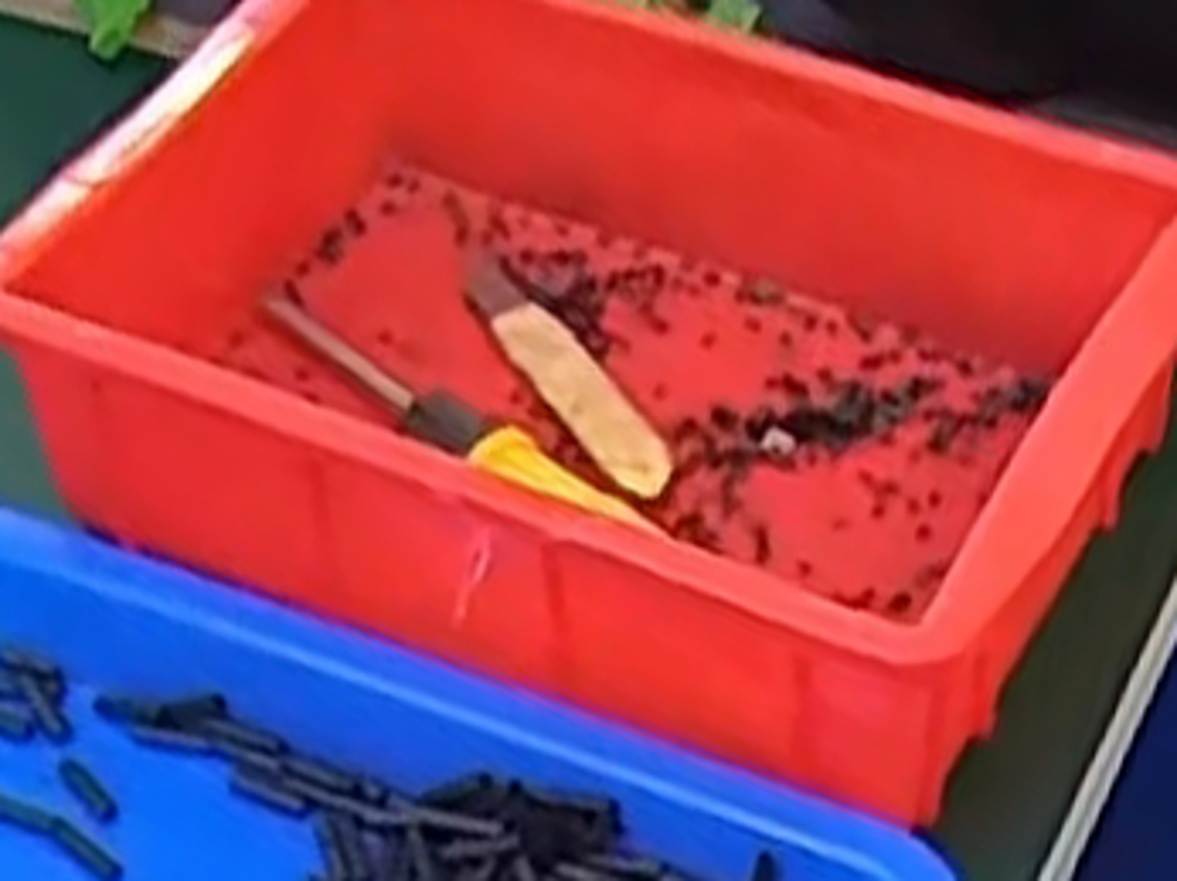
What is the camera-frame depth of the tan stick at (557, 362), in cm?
51.4
